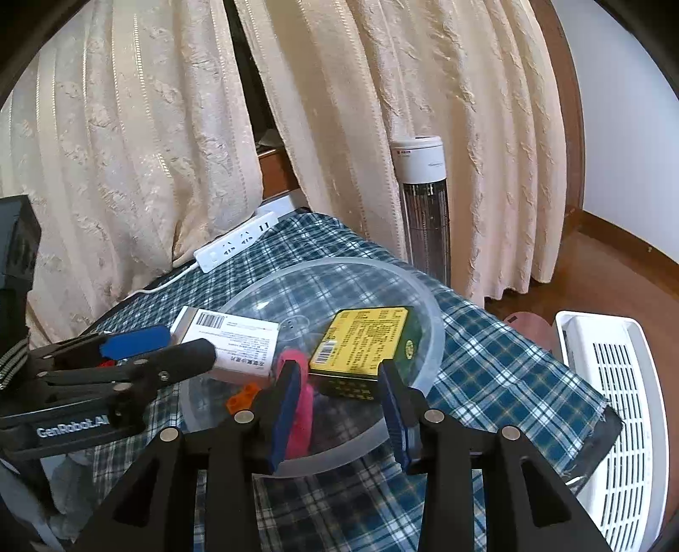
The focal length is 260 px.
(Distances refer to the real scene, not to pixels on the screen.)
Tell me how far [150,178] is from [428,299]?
1.776ft

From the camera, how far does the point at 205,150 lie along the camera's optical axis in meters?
0.344

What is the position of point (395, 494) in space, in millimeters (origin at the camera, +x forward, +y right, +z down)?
(118, 31, 114)

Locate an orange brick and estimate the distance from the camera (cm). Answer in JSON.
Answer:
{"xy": [240, 397], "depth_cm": 18.0}

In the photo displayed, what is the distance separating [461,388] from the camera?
0.161 m

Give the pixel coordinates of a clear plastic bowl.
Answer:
[437, 323]

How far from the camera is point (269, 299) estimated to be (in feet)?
0.957

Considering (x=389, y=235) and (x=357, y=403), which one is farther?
(x=389, y=235)

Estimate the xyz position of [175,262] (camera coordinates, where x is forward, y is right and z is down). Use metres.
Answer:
(0.495, -0.368, -0.081)

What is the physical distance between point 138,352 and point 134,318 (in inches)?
14.72

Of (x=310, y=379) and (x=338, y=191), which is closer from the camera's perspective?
(x=310, y=379)

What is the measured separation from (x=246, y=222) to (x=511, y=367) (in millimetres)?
501

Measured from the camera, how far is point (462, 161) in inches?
24.74

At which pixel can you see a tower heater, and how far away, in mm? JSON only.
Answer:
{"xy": [425, 204], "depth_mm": 567}

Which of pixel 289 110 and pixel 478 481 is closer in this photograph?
pixel 478 481

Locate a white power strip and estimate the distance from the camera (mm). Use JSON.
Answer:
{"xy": [238, 246], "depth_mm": 483}

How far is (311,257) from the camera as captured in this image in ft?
1.242

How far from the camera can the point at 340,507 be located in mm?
118

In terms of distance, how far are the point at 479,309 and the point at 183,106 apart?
62.9cm

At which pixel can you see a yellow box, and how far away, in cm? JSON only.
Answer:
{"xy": [365, 340], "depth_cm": 17.4}

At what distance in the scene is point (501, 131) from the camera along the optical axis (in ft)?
2.092

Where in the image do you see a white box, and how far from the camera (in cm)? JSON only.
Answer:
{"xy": [238, 336], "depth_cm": 22.3}

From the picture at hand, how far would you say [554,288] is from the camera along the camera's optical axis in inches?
42.60
